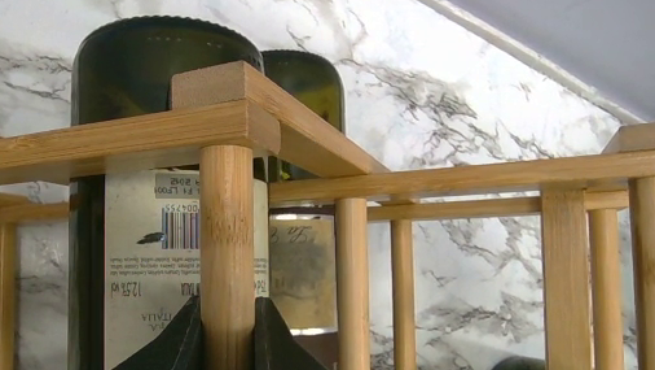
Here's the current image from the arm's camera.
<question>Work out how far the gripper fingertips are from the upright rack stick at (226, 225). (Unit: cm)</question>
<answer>3.5 cm</answer>
